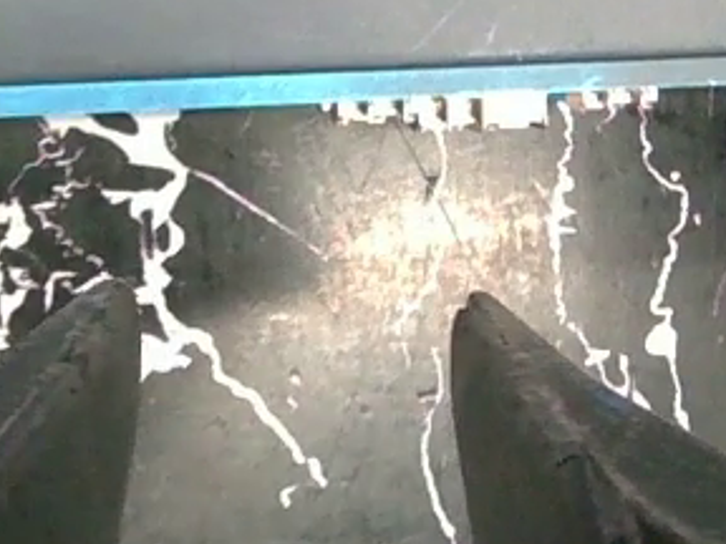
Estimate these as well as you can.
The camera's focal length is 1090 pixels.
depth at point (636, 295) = 24 centimetres
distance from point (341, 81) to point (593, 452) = 9 centimetres
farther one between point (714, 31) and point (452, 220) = point (452, 220)
